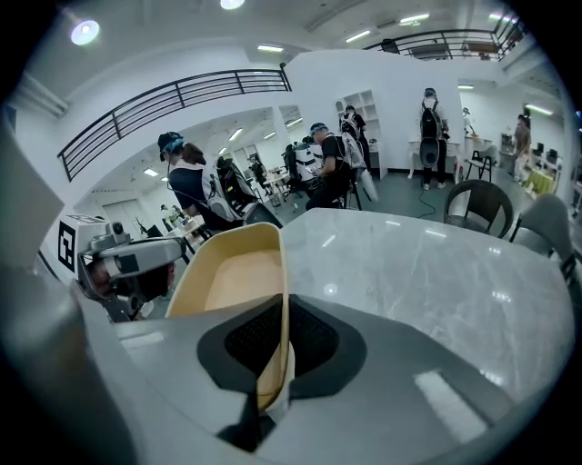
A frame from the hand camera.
(1) Would you say the surface at x=396, y=131 or the surface at x=367, y=305 is farther from the camera? Use a full sentence.
Solution: In this photo, of the surface at x=396, y=131 and the surface at x=367, y=305, the more distant one is the surface at x=396, y=131.
(2) Is the surface at x=309, y=177 more remote from the camera than the surface at x=375, y=270? (yes/no)
Solution: Yes
(3) Which has more distance from the camera: the surface at x=279, y=185 or the surface at x=296, y=214? Use a full sentence.
Solution: Of the surface at x=296, y=214 and the surface at x=279, y=185, the one sitting further away is the surface at x=279, y=185.
(4) Work out how far the surface at x=279, y=185 is from the surface at x=396, y=131. Use a full sentence.
Solution: The Euclidean distance from the surface at x=279, y=185 to the surface at x=396, y=131 measures 268 cm.
